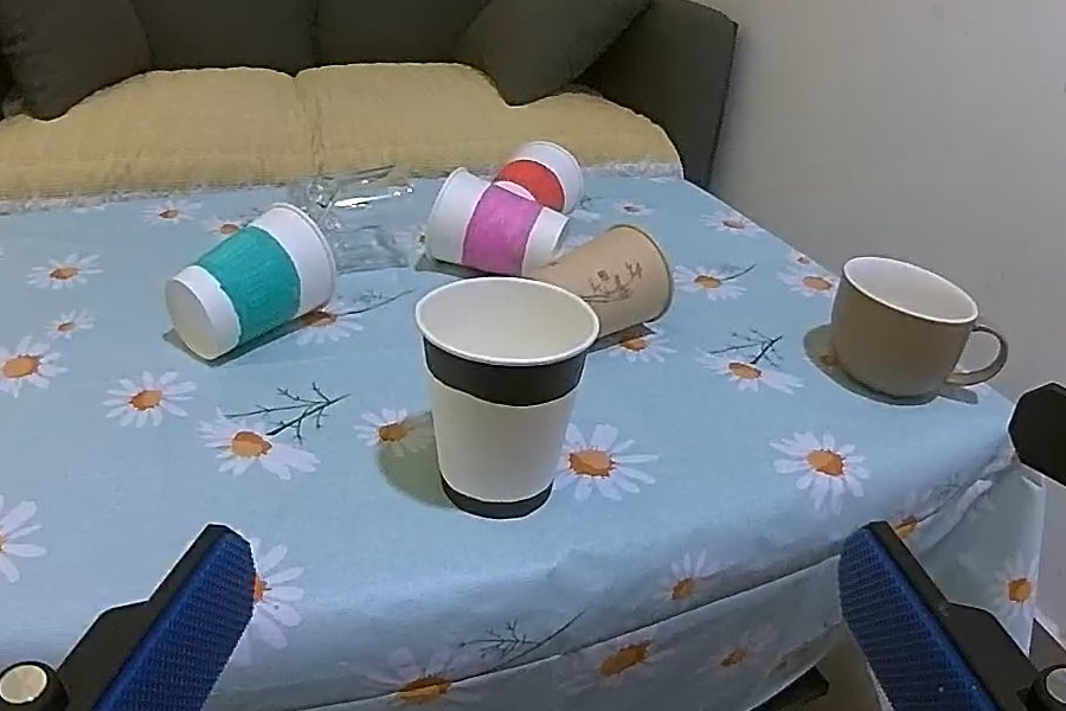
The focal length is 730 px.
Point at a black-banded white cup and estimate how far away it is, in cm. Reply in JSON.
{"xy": [503, 345], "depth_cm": 29.2}
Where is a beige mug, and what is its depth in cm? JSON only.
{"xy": [905, 324], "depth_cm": 42.3}
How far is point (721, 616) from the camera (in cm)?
36.7
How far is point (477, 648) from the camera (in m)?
0.297
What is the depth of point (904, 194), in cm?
88.7
